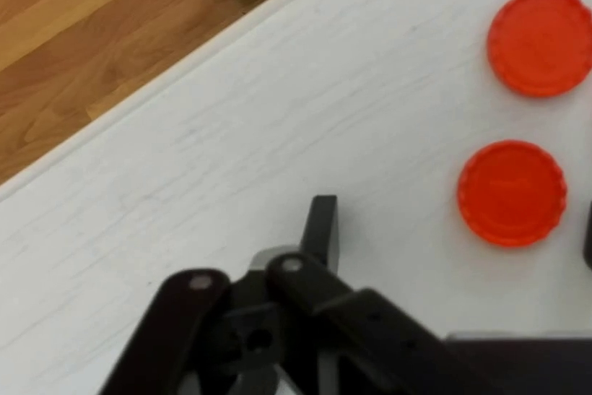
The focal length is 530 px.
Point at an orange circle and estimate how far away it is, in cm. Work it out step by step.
Location: (511, 180)
Edge pixels: (457, 193), (566, 193)
Size in the image = 566 - 457 = 109 px
Physical size: about 3.2 cm
Distance from the camera = focal length * physical size / size in the image = 530 * 3.2 / 109 = 15.6 cm
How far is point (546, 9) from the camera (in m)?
0.153
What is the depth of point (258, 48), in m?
0.160
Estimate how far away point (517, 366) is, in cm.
8.9
